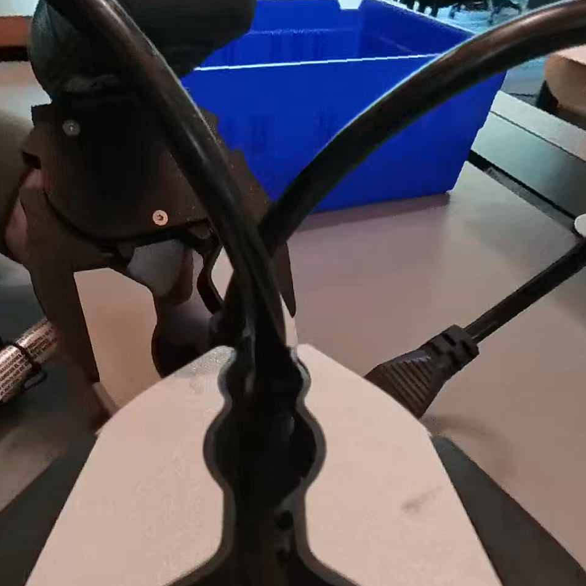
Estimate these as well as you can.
Operator: What's the depth to the surface at (x=571, y=409) in centimetres? Round it.
Robot: 25 cm
Operator: At what distance from the camera does the surface at (x=478, y=68) appear in centimetres? Round it.
Robot: 11 cm
Operator: From where this photo was taken, how far away is the surface at (x=575, y=306) in centimetres? Round it.
Robot: 32 cm
